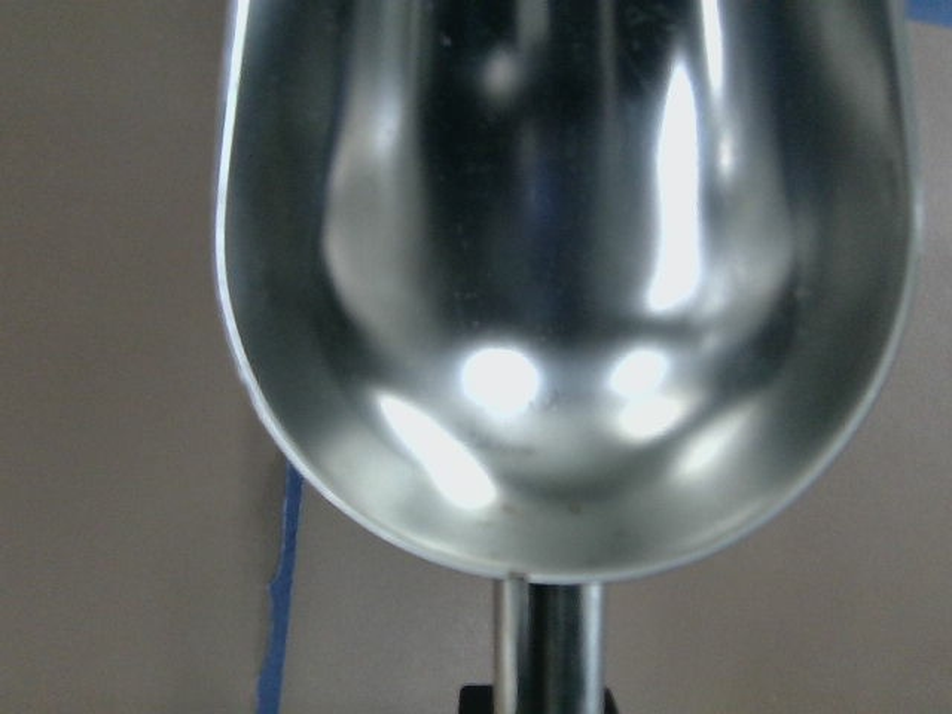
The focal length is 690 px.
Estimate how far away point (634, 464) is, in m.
0.118
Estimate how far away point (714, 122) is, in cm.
12.6
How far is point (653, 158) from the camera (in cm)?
12.5
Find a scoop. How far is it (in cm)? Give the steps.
Location: (563, 261)
Edge pixels: (235, 357), (890, 357)
Apparent size = 890 - 235 = 655 px
True size: about 11.5 cm
Depth = focal length * true size / apparent size = 690 * 11.5 / 655 = 12.1 cm
